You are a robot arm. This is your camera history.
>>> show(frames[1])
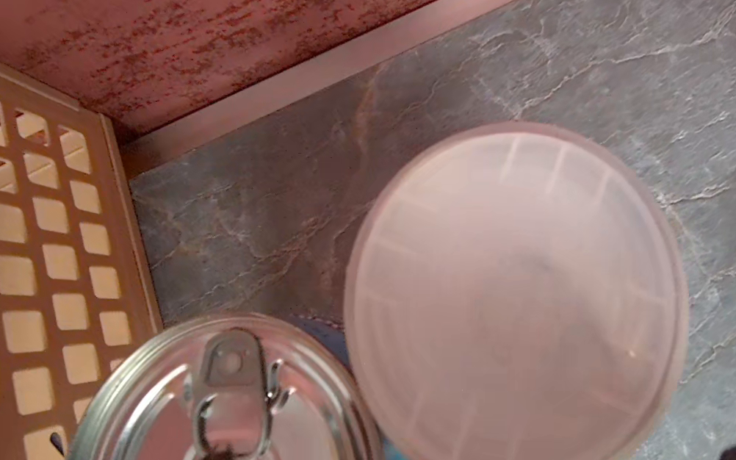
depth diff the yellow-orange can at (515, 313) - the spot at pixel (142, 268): -193 mm.
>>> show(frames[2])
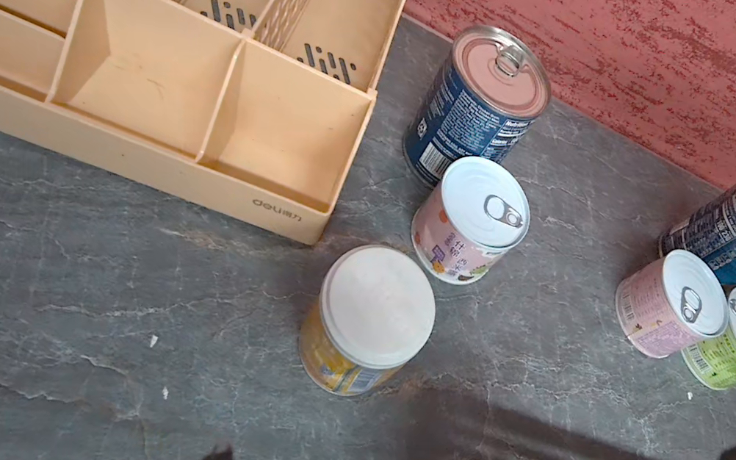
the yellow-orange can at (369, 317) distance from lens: 282 mm.
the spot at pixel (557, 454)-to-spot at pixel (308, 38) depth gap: 105 mm.
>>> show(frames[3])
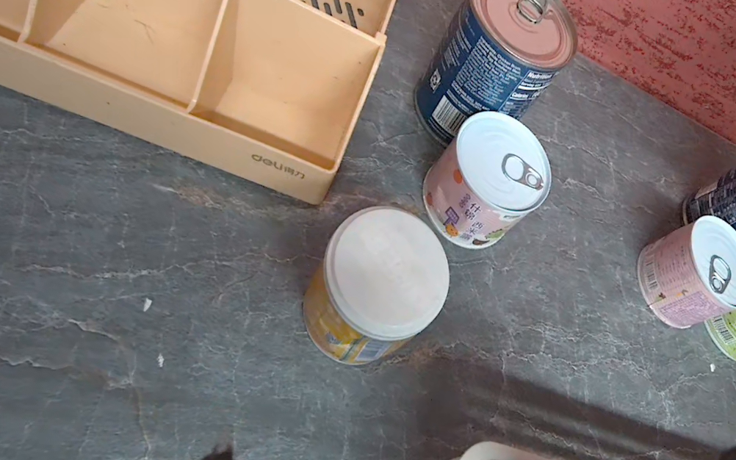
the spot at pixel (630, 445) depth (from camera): 340 mm.
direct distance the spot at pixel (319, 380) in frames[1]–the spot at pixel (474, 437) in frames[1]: 56 mm.
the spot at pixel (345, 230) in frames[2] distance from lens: 389 mm.
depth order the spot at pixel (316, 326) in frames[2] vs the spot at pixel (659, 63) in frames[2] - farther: The spot at pixel (659, 63) in frames[2].
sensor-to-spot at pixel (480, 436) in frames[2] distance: 346 mm.
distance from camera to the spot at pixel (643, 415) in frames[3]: 352 mm.
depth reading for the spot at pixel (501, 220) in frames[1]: 91 mm.
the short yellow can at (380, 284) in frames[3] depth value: 256 mm.
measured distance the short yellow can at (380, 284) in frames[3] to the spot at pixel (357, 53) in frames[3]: 131 mm.
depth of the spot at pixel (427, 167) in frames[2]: 411 mm.
